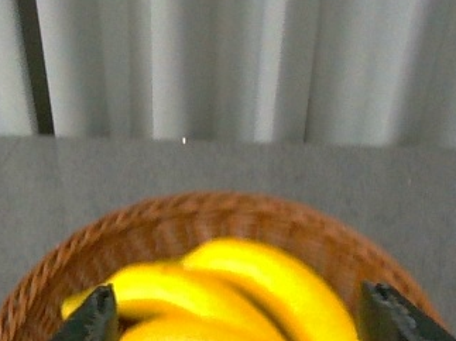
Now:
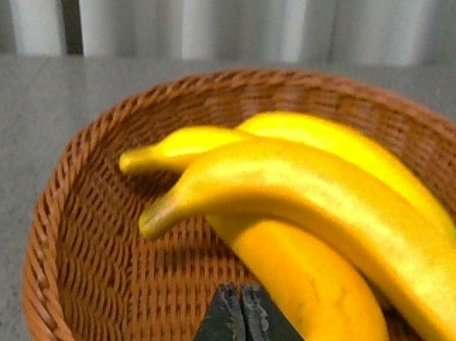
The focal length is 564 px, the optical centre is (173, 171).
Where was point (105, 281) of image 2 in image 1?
out of view
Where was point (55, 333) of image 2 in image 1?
out of view
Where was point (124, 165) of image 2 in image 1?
[66, 315]
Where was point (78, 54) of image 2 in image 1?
[49, 134]
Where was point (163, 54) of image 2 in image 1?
[134, 133]
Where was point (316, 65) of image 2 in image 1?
[289, 150]
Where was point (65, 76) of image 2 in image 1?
[32, 164]
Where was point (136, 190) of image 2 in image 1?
hidden
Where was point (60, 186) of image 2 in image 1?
out of view
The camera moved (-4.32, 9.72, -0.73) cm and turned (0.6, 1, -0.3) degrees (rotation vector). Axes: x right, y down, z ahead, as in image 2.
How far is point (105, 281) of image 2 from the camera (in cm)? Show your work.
Match in image 1: out of view, so can't triangulate
Depth by eye ≈ 29.9 cm
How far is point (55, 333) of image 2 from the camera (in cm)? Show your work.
Match in image 1: out of view, so can't triangulate
Depth by eye ≈ 21.2 cm
